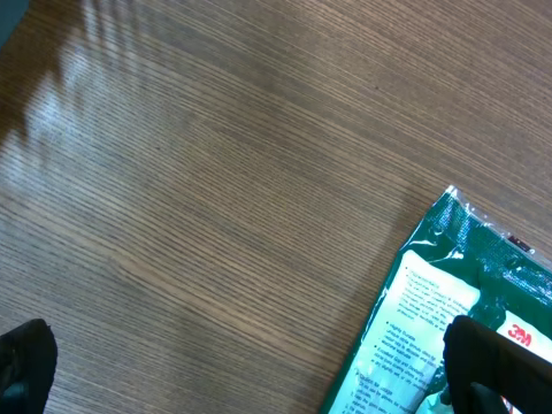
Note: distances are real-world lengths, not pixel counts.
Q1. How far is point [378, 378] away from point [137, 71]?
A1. 22.3 cm

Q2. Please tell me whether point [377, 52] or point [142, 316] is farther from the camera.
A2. point [377, 52]

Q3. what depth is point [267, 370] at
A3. 21.3 cm

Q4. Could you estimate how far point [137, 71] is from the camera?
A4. 20.8 cm

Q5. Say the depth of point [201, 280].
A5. 20.8 cm

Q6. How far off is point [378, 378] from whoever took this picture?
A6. 21.6 cm

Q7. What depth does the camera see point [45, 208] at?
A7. 19.2 cm

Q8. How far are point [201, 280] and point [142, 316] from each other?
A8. 3.8 cm

